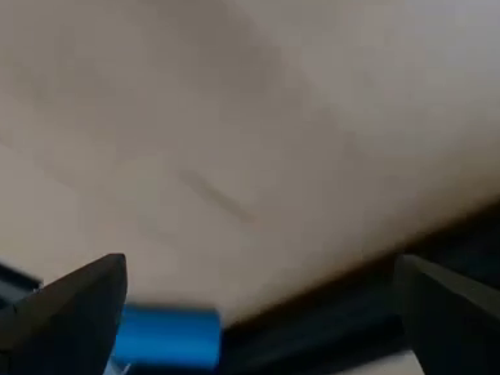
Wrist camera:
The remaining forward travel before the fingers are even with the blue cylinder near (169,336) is 11.3 cm.
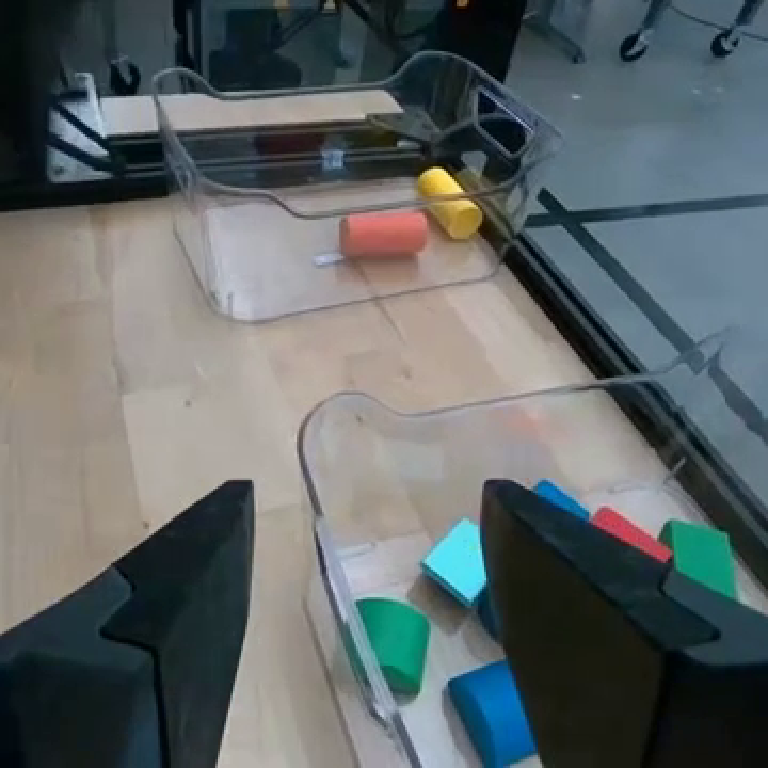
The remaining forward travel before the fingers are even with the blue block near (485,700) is 12.3 cm.
